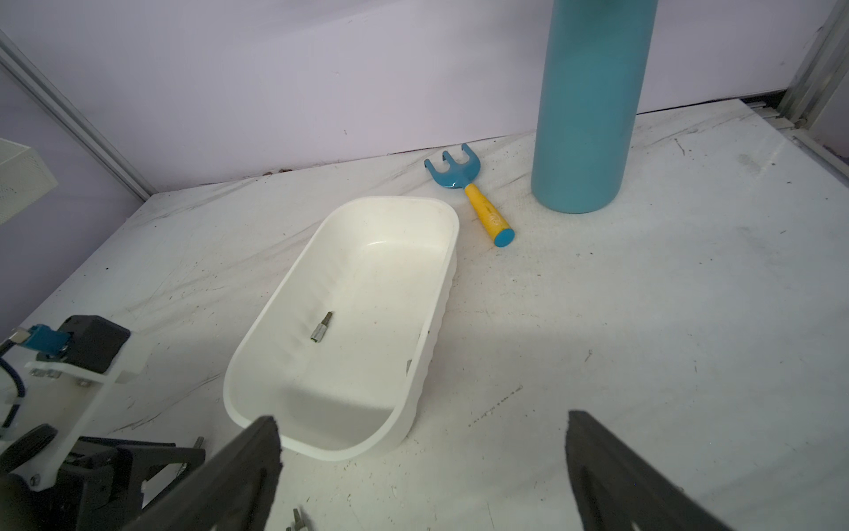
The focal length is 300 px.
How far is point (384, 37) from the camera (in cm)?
41.5
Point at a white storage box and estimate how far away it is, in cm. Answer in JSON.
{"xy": [372, 270], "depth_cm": 37.0}
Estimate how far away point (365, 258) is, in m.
0.386
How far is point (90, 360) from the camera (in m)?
0.194
